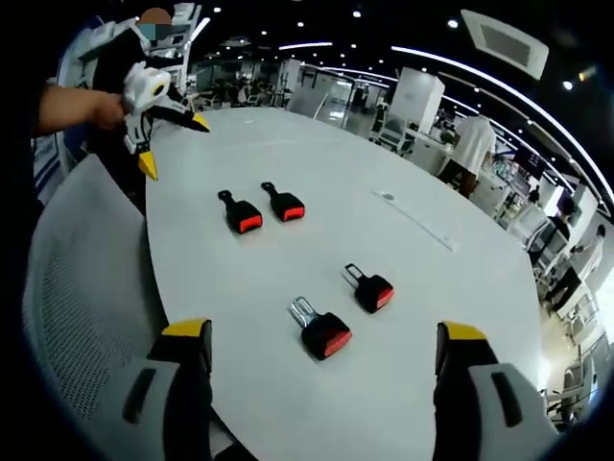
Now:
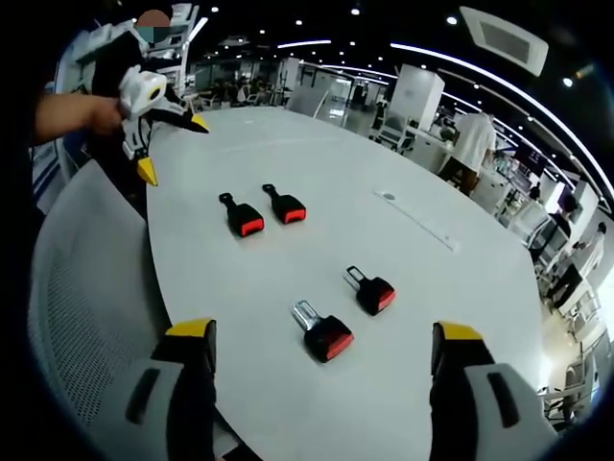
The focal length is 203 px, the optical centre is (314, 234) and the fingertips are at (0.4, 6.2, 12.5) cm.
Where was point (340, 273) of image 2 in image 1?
[338, 270]
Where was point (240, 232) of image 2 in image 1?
[238, 229]
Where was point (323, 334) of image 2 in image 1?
[321, 331]
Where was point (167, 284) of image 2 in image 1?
[165, 281]
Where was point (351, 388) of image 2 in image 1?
[350, 387]
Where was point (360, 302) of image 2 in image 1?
[358, 299]
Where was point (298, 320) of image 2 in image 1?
[296, 317]
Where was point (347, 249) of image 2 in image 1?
[346, 246]
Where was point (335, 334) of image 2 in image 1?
[333, 331]
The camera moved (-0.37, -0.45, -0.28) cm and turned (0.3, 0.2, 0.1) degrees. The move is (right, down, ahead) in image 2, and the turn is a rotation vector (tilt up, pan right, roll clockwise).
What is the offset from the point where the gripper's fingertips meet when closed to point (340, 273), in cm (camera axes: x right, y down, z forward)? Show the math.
Same point in image 1: (338, 270)
Lens distortion: small
Corrected for the turn = (338, 270) rotated by (-0.3, -0.2, -0.1) degrees = (337, 271)
Parallax in x = 337 - 340 = -3 px, too small to triangulate
Depth by eye: about 32.7 cm
Right of the camera = (x - centre x) * depth / focal length = (340 - 314) * 32.7 / 203 = 4.2 cm
Down from the camera = (y - centre y) * depth / focal length = (273 - 234) * 32.7 / 203 = 6.3 cm
Offset = (right, down, depth) - fingertips = (4.2, 6.3, 32.7) - (0.4, 6.2, 12.5) = (3.8, 0.1, 20.2) cm
Between the fingers? no
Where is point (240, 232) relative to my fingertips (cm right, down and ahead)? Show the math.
Same point in image 1: (238, 229)
Lens distortion: small
Corrected for the turn = (238, 229) rotated by (-0.3, -0.2, -0.1) degrees = (237, 230)
Parallax in x = 237 - 240 = -3 px, too small to triangulate
Depth by eye: about 33.0 cm
Right of the camera: about -12.6 cm
Down from the camera: about -0.3 cm
Offset = (right, down, depth) - fingertips = (-12.6, -0.3, 33.0) - (0.4, 6.2, 12.5) = (-13.0, -6.5, 20.5) cm
Between the fingers? no
